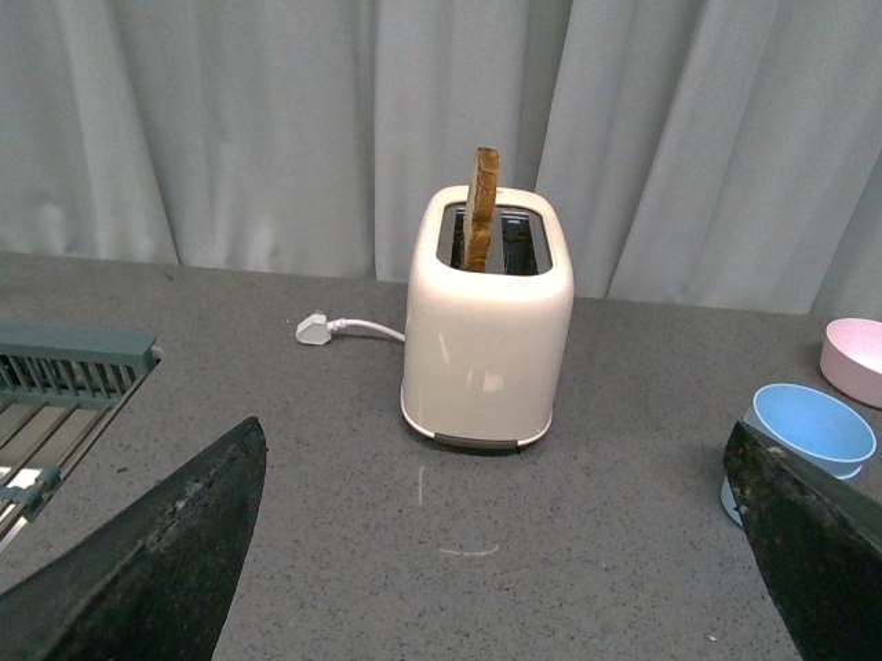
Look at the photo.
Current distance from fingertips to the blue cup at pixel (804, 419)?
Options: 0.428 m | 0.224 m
0.428 m

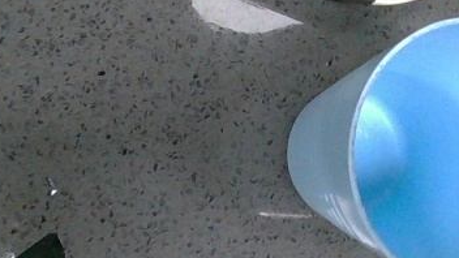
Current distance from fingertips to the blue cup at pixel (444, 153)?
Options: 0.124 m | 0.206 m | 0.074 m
0.124 m

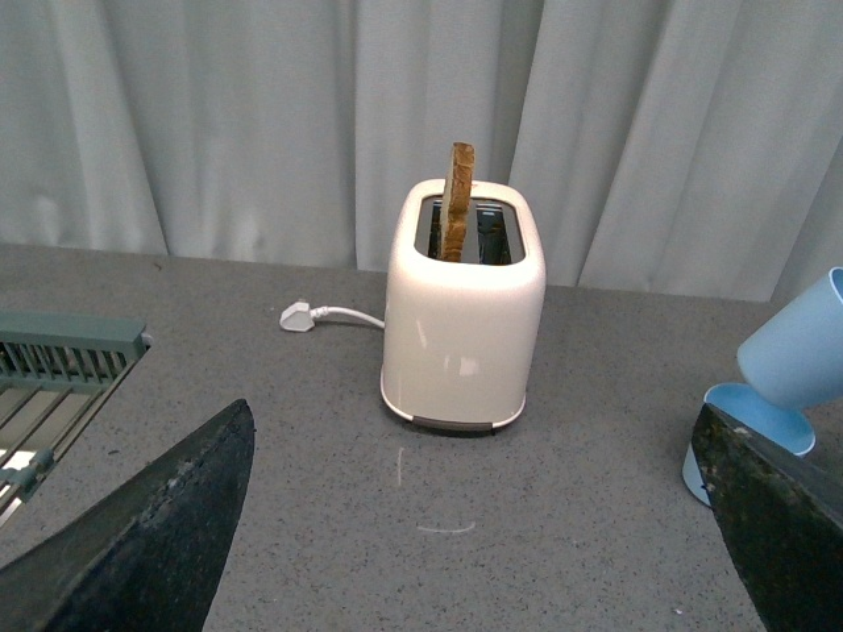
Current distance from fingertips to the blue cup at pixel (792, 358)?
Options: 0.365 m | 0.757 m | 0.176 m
0.365 m

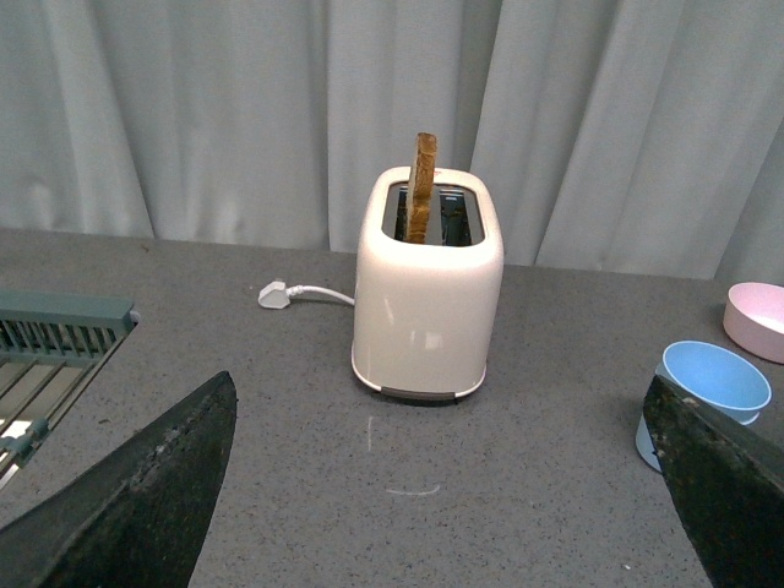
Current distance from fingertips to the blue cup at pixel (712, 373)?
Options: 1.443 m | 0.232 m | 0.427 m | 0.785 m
0.427 m

